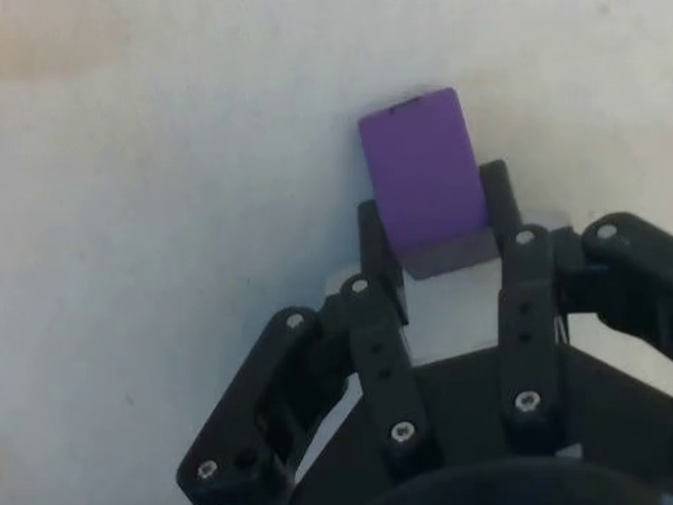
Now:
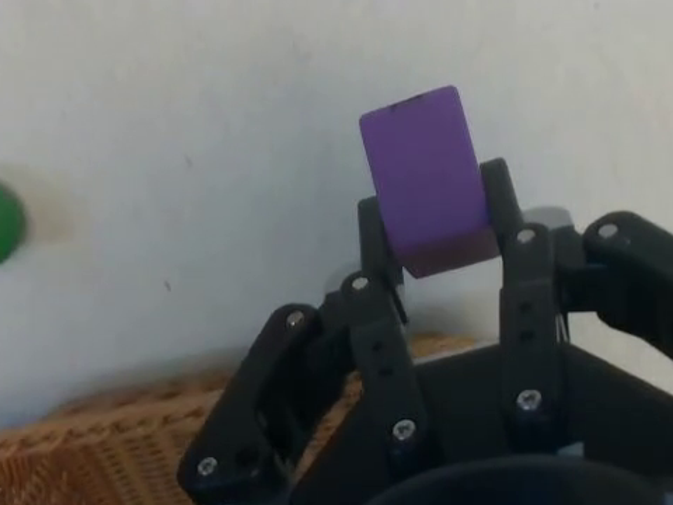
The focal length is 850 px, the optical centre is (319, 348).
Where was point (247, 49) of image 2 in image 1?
[190, 289]
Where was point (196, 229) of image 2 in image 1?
[145, 467]
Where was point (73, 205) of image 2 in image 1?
out of view
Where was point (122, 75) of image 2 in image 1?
[40, 321]
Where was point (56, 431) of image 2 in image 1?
out of view
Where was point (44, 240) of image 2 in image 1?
out of view
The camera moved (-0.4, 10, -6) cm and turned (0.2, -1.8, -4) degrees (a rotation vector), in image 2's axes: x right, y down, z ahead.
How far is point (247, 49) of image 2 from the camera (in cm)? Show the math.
Same point in image 1: (190, 289)
Lens distortion: small
Corrected for the turn = (190, 289) rotated by (-0.2, 1.8, 4) degrees = (222, 284)
Disparity in y = 284 - 49 = 235 px
Pixels from centre = 284 - 348 = -64 px
Depth = (focal length * move down - pixels from centre * move ahead) / disparity = (850 * 10 - (-64) * (-6)) / 235 = (8500 - 384) / 235 = 8116 / 235 = 34.5 cm
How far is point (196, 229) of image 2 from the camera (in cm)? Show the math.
Same point in image 1: (145, 467)
Lens distortion: small
Corrected for the turn = (145, 467) rotated by (-0.2, 1.8, 4) degrees = (165, 458)
Disparity in y = 458 - 229 = 229 px
Pixels from centre = 458 - 348 = 110 px
Depth = (focal length * move down - pixels from centre * move ahead) / disparity = (850 * 10 - 110 * (-6)) / 229 = (8500 - (-660)) / 229 = 9160 / 229 = 40.0 cm
